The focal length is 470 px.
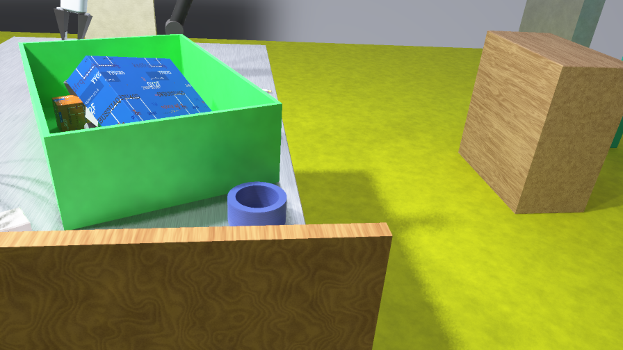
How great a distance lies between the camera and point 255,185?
85.9 centimetres

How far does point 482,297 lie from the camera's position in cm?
188.0

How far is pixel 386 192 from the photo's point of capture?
8.427 feet

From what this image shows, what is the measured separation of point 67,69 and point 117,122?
0.49m

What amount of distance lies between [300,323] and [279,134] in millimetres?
532

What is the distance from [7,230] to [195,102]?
47.5 centimetres

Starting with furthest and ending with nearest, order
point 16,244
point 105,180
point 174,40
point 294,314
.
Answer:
point 174,40, point 105,180, point 294,314, point 16,244

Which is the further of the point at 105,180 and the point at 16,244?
the point at 105,180

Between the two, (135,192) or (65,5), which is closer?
(135,192)

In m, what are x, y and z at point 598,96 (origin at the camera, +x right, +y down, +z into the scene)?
(1.322, -0.364, 2.180)

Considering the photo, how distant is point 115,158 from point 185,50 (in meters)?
0.62

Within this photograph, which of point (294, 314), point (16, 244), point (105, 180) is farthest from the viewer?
point (105, 180)

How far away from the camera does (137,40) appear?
1.27 m

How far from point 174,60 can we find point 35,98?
21.95 inches

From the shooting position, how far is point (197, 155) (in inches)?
33.33

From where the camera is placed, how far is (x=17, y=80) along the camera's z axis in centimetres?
139.9

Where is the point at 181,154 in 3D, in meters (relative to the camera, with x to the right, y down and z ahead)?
(-0.228, -0.036, 0.830)

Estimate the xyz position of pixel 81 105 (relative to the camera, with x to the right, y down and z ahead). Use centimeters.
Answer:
(-52.8, -15.9, 108.5)

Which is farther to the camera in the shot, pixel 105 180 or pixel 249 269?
pixel 105 180

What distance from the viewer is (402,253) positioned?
2.10 m

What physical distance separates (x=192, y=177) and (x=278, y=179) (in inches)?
7.22

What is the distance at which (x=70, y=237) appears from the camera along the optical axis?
37.1 centimetres

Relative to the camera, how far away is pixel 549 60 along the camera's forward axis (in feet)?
7.12
